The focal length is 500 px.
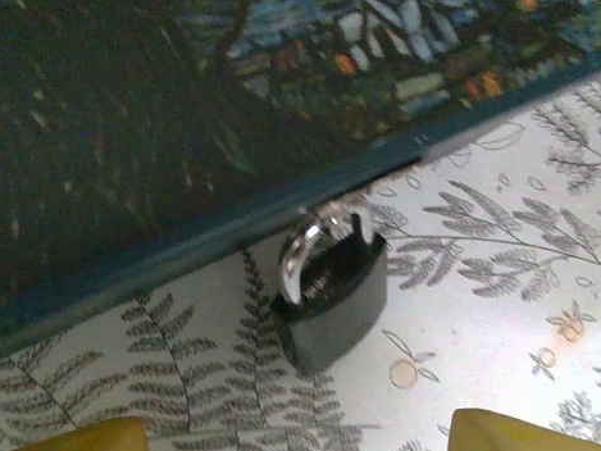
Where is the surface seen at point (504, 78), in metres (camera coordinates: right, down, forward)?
(0.031, -0.022, 0.077)

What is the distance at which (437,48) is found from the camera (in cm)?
7.4

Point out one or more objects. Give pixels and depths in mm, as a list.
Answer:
- padlock (328,300): 112 mm
- blue starry-night tin box (132,101): 59 mm

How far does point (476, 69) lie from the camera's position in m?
0.076

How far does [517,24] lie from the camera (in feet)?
0.263

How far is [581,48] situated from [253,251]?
3.43 inches

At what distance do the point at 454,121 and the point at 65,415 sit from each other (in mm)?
107

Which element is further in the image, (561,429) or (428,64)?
(561,429)

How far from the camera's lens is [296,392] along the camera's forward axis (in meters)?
0.132

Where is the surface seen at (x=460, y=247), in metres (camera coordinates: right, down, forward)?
(0.050, 0.007, 0.158)

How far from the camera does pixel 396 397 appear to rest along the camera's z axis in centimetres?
14.1

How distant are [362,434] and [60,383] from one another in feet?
0.261

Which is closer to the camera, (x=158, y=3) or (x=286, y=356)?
(x=158, y=3)

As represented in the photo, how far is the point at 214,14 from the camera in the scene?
0.065 metres

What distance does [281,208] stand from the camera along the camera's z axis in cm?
6.3

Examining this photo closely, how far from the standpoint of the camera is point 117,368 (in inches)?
4.72

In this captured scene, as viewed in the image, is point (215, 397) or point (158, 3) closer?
point (158, 3)
